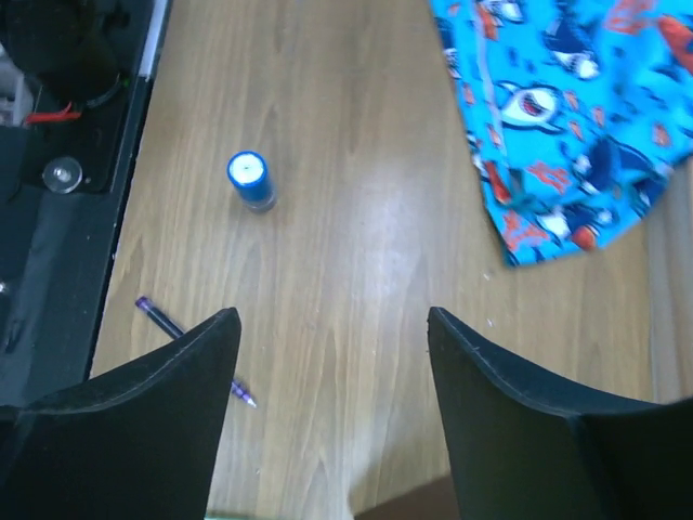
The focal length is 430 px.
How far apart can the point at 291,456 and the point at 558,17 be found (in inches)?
17.43

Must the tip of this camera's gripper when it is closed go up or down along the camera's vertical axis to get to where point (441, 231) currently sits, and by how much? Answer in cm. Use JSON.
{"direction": "up", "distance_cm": 4.5}

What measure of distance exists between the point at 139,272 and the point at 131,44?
19.9 centimetres

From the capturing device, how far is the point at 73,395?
77 millimetres

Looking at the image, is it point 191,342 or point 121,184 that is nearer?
point 191,342

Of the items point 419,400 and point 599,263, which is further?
point 599,263

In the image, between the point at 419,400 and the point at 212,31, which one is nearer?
the point at 419,400

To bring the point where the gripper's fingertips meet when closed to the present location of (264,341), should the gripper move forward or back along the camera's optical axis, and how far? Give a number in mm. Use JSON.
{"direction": "forward", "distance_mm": 184}

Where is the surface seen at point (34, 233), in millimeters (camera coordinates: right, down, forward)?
(-254, -23, 338)

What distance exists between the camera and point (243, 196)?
12.39 inches

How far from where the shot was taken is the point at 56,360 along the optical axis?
12.72 inches

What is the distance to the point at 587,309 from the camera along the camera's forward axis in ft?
1.138

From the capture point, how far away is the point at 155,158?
1.162 feet

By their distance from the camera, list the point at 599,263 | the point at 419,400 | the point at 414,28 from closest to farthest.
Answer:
1. the point at 419,400
2. the point at 599,263
3. the point at 414,28

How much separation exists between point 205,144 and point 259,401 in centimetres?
21.5

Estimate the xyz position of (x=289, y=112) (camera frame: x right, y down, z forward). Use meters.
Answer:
(-0.052, -0.129, 0.366)

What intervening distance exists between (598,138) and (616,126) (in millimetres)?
17

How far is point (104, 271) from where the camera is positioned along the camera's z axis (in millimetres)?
337

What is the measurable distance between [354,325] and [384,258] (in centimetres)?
6.0

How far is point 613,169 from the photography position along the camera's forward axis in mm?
327

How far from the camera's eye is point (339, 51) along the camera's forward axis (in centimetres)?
37.7

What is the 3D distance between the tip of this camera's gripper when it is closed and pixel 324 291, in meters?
0.192

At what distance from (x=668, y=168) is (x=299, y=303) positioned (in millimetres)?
305

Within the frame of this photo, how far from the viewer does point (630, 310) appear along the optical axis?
1.142 ft

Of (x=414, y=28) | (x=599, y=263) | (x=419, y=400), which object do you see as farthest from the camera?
(x=414, y=28)

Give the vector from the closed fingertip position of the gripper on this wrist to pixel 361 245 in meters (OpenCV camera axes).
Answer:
(0.016, -0.033, 0.199)

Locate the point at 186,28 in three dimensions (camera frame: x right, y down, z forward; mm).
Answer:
(-145, -208, 375)
